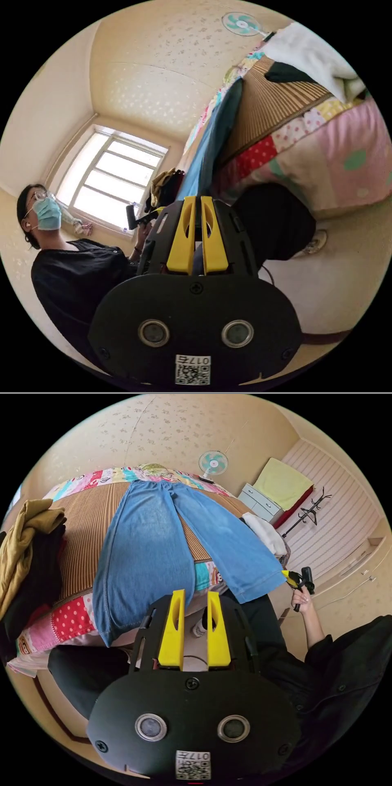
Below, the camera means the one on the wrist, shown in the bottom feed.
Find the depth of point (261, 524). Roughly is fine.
Maybe 26 in.
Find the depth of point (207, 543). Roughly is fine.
Maybe 17 in.
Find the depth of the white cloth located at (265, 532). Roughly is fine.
Maybe 25 in.
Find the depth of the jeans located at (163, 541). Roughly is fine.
Maybe 14 in.
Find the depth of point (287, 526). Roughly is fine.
Maybe 71 in.
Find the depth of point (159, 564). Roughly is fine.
Maybe 12 in.
